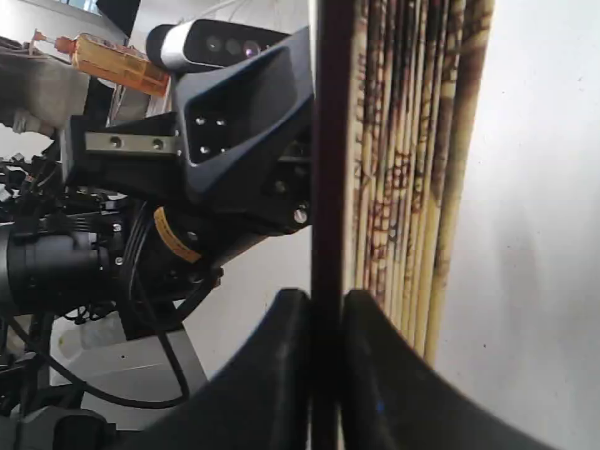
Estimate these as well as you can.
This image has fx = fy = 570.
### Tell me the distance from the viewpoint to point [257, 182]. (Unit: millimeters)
222

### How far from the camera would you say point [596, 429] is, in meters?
0.249

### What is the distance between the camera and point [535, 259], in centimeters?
29.3

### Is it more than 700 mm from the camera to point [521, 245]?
No

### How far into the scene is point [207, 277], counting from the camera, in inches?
12.6

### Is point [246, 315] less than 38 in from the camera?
Yes

